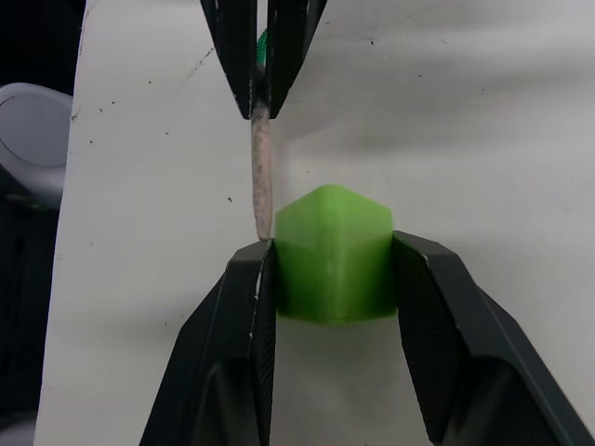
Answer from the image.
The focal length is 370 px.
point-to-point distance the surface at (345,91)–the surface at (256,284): 72 mm
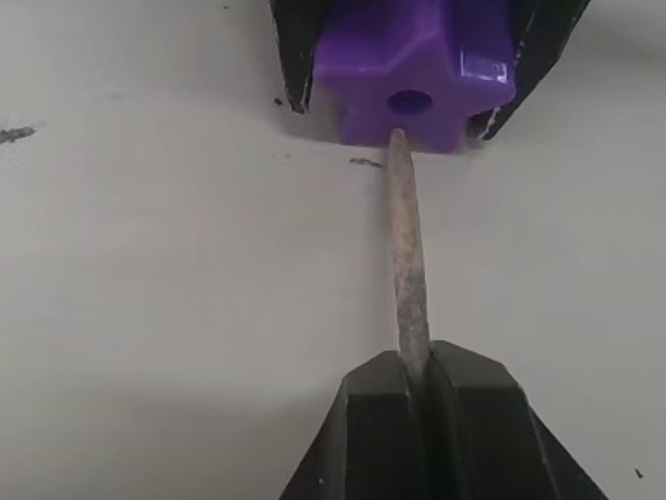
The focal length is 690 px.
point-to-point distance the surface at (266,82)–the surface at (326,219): 30 mm
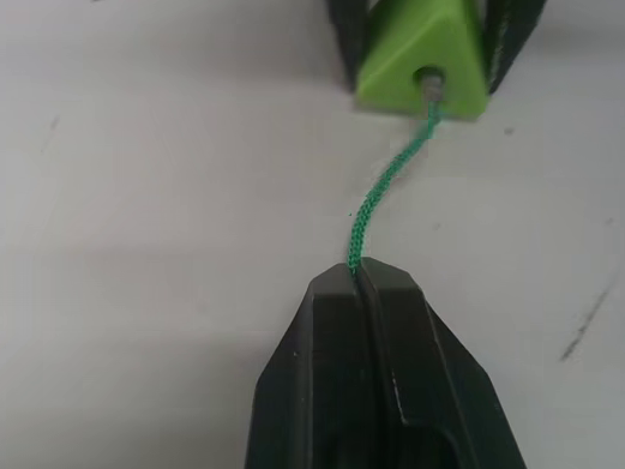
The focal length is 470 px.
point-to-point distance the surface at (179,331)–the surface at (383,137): 65 mm
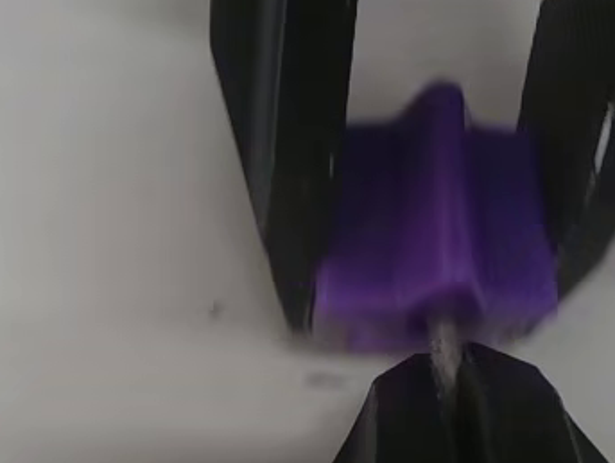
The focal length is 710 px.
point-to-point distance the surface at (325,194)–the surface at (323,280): 12 mm
